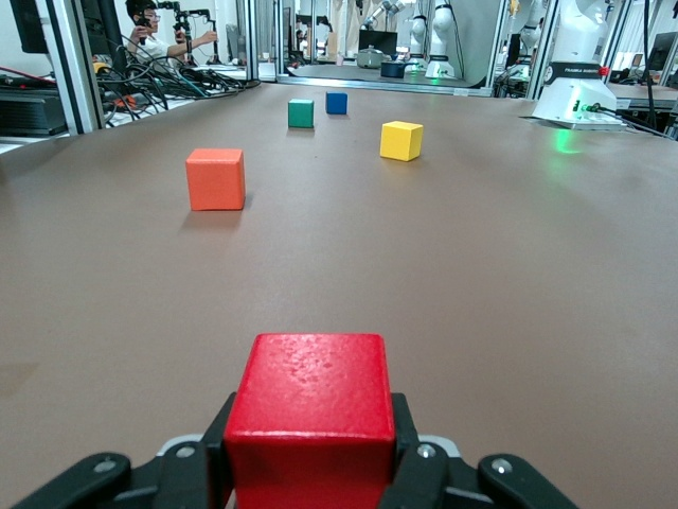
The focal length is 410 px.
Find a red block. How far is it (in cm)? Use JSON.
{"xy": [309, 435], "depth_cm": 11.8}
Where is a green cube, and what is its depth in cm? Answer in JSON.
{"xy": [300, 108], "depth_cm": 83.9}
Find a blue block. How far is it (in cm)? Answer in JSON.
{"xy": [335, 100], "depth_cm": 104.5}
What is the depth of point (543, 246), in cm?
36.4
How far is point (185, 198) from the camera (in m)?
0.43
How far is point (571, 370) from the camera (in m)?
0.22
